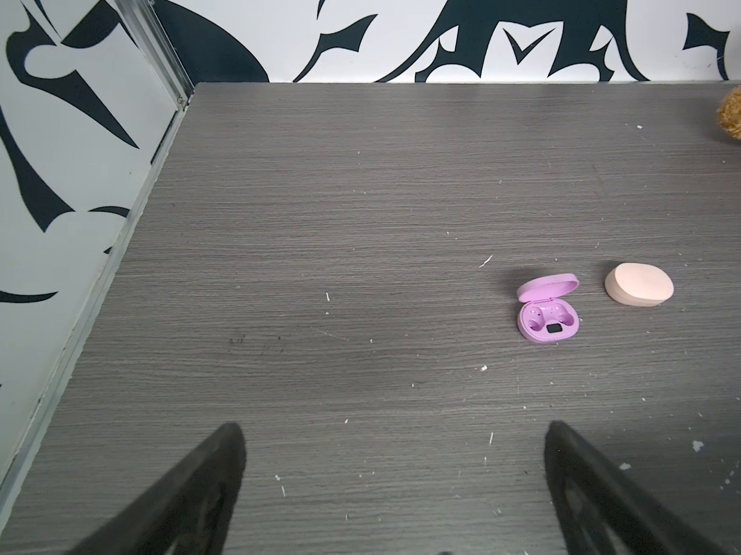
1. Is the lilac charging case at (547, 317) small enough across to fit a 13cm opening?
Yes
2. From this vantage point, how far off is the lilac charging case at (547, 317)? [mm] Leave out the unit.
319
